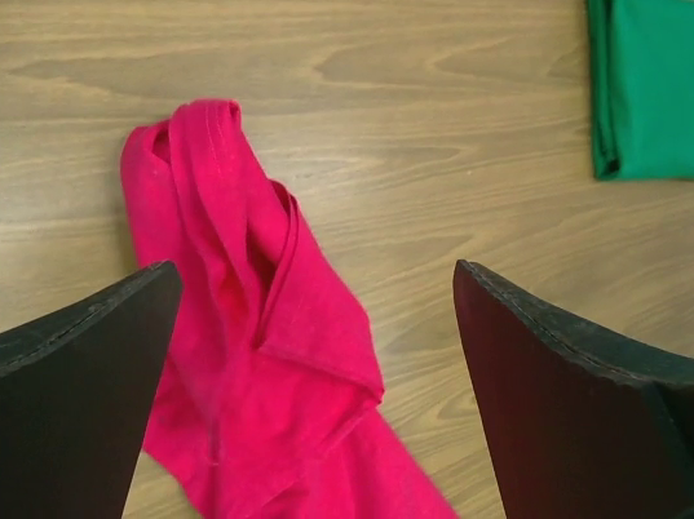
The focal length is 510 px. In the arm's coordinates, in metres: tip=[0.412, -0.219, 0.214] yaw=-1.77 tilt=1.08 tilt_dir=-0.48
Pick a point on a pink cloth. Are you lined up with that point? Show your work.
Pink cloth: at (268, 427)
Where the gripper would land, going straight down: (204, 274)
Offset right in the image ≈ 0.051 m
Offset up in the image ≈ -0.099 m
Image right, in the arm's axes = (cos(yaw), sin(yaw)) = (cos(-1.77), sin(-1.77)) = (-0.198, -0.980)
Image up, in the arm's axes = (-sin(yaw), cos(yaw)) = (0.980, -0.198)
Move = offset right * image right + offset up * image up = 0.051 * (-0.198, -0.980) + (-0.099) * (0.980, -0.198) = (-0.107, -0.030) m
Target = tip + move = (0.412, -0.219) + (-0.107, -0.030) = (0.305, -0.249) m
Distance to move = sqrt((-0.107)^2 + (-0.030)^2) = 0.111 m
Lined up (within 0.02 m)? 0.111 >= 0.02, so no
